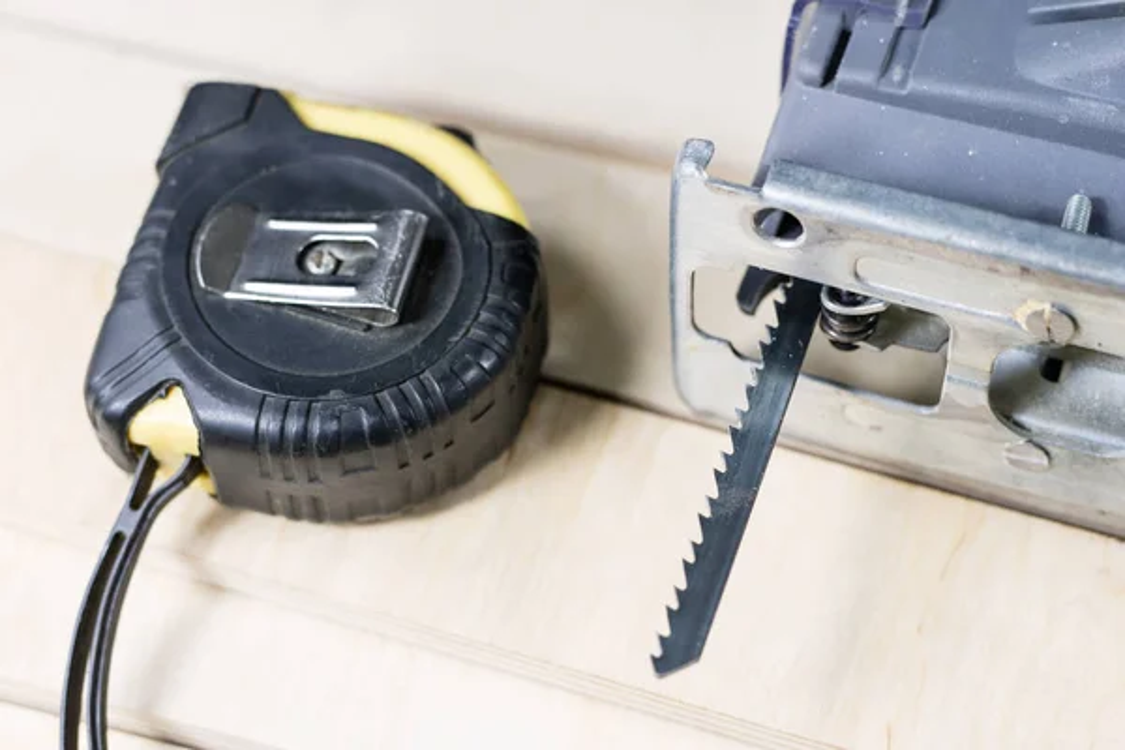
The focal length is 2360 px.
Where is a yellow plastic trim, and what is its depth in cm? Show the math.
Pixel: (420, 150)
Edge pixels: (285, 94), (525, 214)
Span in the image = √((525 - 285)² + (214 - 94)²) = 268 px
Actual span ≈ 5.0 cm
Distance = focal length · actual span / span in the image = 2360 · 5.0 / 268 = 44.0 cm
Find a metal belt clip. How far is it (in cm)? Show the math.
Pixel: (314, 261)
Edge pixels: (195, 254), (413, 267)
Span in the image = √((413 - 195)² + (267 - 254)²) = 218 px
Actual span ≈ 3.9 cm
Distance = focal length · actual span / span in the image = 2360 · 3.9 / 218 = 42.2 cm
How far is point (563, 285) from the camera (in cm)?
45.9
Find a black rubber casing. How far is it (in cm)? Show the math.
Pixel: (312, 366)
Edge pixels: (139, 231), (514, 430)
Span in the image = √((514 - 139)² + (430 - 231)²) = 425 px
Actual span ≈ 7.5 cm
Distance = focal length · actual span / span in the image = 2360 · 7.5 / 425 = 41.6 cm
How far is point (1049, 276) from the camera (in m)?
0.36
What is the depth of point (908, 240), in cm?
36.5
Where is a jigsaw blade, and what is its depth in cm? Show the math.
Pixel: (739, 479)
Edge pixels: (668, 674), (807, 284)
Span in the image = √((807 - 668)² + (674 - 284)²) = 414 px
Actual span ≈ 7.0 cm
Distance = focal length · actual span / span in the image = 2360 · 7.0 / 414 = 39.9 cm
